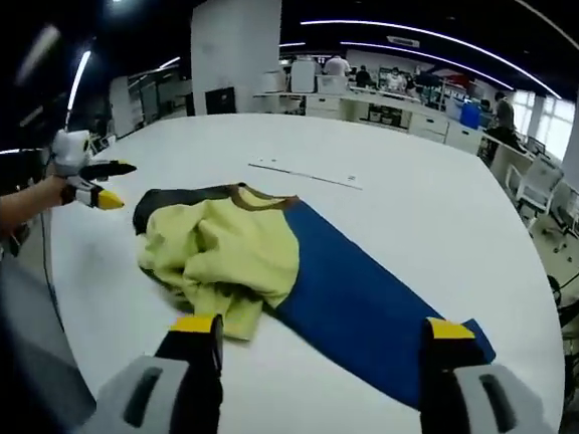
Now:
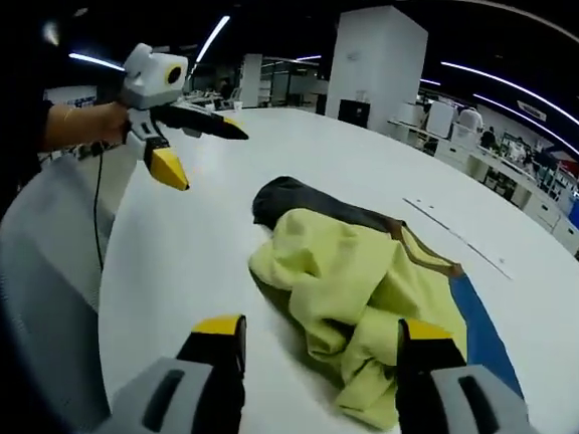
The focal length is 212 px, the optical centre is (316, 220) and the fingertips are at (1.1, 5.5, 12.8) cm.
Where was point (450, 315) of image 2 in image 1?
[284, 238]
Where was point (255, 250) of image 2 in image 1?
[140, 253]
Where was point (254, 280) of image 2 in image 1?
[143, 272]
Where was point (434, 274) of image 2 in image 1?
[268, 212]
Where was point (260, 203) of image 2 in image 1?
[135, 218]
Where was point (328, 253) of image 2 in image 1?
[174, 232]
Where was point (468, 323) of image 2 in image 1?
[301, 238]
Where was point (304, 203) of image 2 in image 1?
[158, 204]
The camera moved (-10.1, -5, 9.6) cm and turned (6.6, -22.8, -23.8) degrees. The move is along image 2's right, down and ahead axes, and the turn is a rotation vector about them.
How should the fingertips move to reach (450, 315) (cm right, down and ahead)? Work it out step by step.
Same point in image 1: (284, 238)
Lens distortion: too large to triangulate
Depth by eye ≈ 19.5 cm
Right of the camera ≈ 15.8 cm
Down from the camera ≈ 11.2 cm
From the fingertips = (right, down, depth) - fingertips = (15.8, 11.2, 19.5) - (1.1, 5.5, 12.8) = (14.7, 5.7, 6.7) cm
Is that point where the fingertips would close? no
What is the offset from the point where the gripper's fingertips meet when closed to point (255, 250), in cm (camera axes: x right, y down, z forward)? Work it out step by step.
Same point in image 1: (140, 253)
Lens distortion: too large to triangulate
Depth by eye ≈ 25.8 cm
Right of the camera ≈ -7.7 cm
Down from the camera ≈ 3.8 cm
From the fingertips = (right, down, depth) - fingertips = (-7.7, 3.8, 25.8) - (1.1, 5.5, 12.8) = (-8.8, -1.7, 13.0) cm
Is that point where the fingertips would close? no
